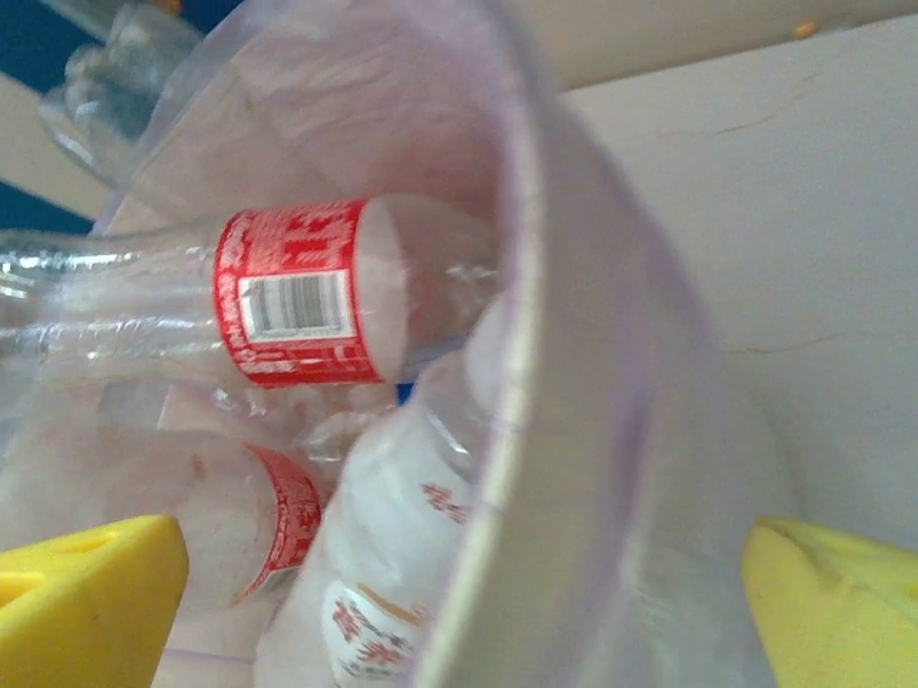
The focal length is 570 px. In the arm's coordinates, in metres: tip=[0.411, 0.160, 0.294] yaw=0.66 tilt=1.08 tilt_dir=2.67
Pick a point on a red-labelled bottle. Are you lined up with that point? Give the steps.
Red-labelled bottle: pixel (294, 294)
Where the gripper would land if lowered straight down: (795, 596)
Error right in the image ~ -0.063 m
Error up in the image ~ 0.073 m
Image right, in the arm's axes = (cos(yaw), sin(yaw)) = (cos(0.66), sin(0.66)) = (0.790, 0.613)
Image up, in the arm's axes = (-sin(yaw), cos(yaw)) = (-0.613, 0.790)
Move = error right * image right + error up * image up = -0.063 * (0.790, 0.613) + 0.073 * (-0.613, 0.790) = (-0.095, 0.019) m
Goal = tip + move = (0.411, 0.160) + (-0.095, 0.019) = (0.316, 0.179) m
Distance to move = sqrt((-0.095)**2 + 0.019**2) = 0.097 m
Lined up (within 0.02 m)? 0.097 >= 0.02, so no
